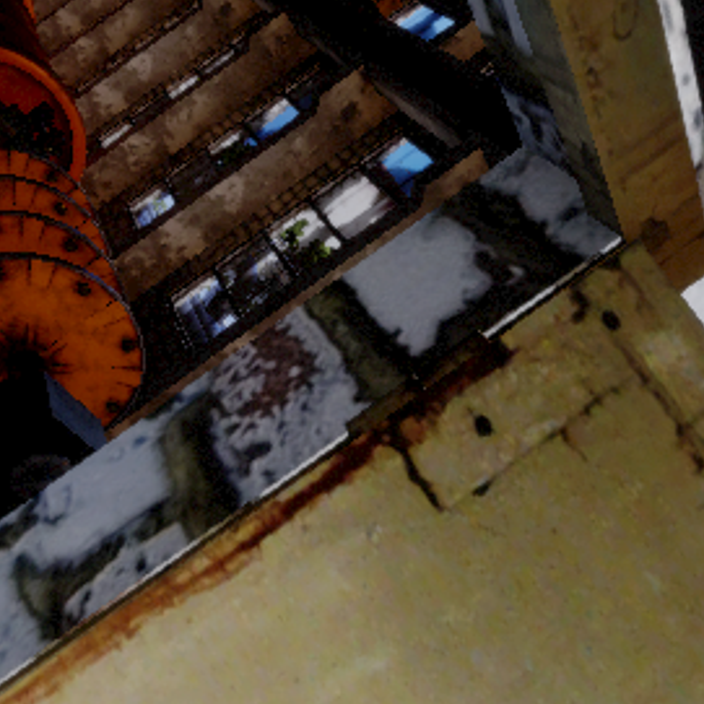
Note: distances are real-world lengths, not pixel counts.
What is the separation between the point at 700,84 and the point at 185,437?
799 millimetres

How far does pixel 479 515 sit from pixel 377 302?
37cm

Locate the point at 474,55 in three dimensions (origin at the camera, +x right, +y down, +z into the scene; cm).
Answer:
(226, -516, 1568)

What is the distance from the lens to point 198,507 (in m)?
1.09

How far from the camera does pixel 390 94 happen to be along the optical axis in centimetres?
1448

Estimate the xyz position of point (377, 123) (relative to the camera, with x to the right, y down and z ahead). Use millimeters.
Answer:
(540, -3959, 15686)

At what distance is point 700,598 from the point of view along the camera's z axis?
903 millimetres

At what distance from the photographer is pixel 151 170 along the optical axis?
1932cm

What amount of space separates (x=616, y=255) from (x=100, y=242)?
859 cm

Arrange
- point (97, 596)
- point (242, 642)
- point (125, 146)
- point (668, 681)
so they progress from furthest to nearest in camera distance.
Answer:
point (125, 146)
point (97, 596)
point (242, 642)
point (668, 681)

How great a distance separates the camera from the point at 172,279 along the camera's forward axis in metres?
15.5

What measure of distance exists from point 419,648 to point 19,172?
9352mm

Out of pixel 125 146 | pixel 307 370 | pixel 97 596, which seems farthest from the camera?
pixel 125 146

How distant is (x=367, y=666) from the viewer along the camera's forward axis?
3.09 ft

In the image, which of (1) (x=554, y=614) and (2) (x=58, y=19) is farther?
(2) (x=58, y=19)

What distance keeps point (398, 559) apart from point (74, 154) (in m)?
13.3

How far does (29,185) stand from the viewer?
8.54m

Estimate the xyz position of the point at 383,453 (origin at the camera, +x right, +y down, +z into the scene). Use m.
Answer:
(0.04, 0.13, 0.99)

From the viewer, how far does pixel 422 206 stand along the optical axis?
38.3 ft

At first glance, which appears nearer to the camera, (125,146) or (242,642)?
(242,642)

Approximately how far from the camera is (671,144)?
3.26 feet

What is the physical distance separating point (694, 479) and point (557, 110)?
0.46 metres
